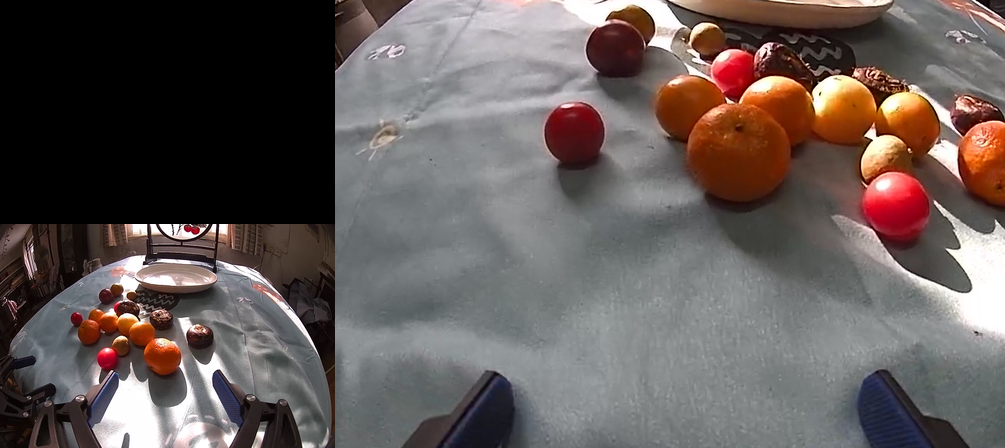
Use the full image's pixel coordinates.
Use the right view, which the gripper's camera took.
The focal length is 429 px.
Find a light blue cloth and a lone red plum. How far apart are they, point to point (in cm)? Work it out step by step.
Light blue cloth: pixel (616, 298), depth ≈ 15.4 cm
Lone red plum: pixel (574, 133), depth ≈ 19.3 cm
Difference in the image plane ≈ 7.7 cm
Depth difference = 19.3 − 15.4 = 3.9 cm
Distance = √(difference in the image plane² + depth difference²) = √(7.7² + 3.9²) = 8.6 cm
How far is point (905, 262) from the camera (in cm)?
16.6
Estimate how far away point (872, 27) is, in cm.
35.1
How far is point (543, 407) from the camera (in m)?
0.118
